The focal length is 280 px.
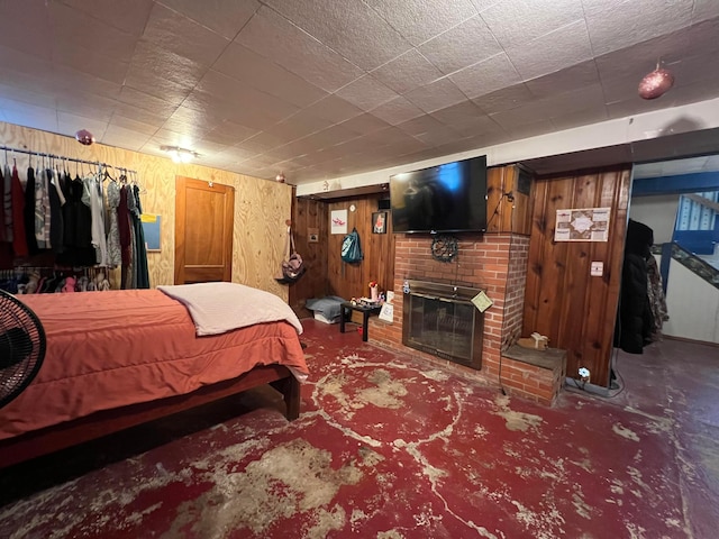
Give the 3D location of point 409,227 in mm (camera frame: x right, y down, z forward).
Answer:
(604, -509, 3406)

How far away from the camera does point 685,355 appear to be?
12.3ft

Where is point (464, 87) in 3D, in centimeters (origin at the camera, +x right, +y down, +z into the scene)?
(68, -119, 183)

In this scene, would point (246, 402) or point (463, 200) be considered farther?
point (463, 200)

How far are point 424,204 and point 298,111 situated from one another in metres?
1.63

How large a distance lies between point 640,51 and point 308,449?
2.90m

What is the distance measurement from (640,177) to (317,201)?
5126mm

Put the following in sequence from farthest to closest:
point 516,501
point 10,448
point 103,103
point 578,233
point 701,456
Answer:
point 578,233 > point 103,103 > point 701,456 > point 516,501 > point 10,448

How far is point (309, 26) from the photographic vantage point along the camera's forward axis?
1362mm

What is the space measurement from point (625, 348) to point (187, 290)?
5249 mm

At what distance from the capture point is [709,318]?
4.20 meters

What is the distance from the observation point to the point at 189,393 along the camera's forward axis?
1682 mm

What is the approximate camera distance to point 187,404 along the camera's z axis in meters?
1.69

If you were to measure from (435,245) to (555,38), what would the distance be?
6.99 ft

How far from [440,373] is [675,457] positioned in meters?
1.69

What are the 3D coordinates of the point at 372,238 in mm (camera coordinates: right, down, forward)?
(219, -523, 4777)

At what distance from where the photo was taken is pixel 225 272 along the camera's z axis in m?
4.27

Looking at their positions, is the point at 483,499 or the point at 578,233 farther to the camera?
the point at 578,233

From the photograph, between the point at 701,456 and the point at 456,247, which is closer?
the point at 701,456

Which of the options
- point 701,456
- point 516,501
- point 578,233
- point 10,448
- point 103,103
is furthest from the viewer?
point 578,233

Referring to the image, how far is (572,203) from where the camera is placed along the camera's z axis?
2.83 meters

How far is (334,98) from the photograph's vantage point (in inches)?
79.8

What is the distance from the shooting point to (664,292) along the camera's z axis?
4.55m
